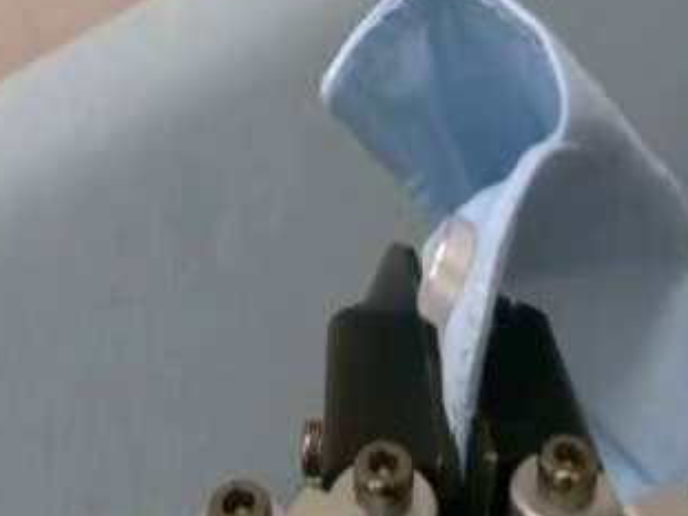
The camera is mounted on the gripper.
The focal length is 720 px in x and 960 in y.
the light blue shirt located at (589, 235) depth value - 5.6 inches
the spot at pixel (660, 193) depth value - 5.7 inches
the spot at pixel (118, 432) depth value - 16.4 inches
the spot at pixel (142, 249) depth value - 15.8 inches
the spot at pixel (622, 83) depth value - 22.0 inches
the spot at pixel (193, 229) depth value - 16.3 inches
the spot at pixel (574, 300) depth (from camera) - 5.8 inches
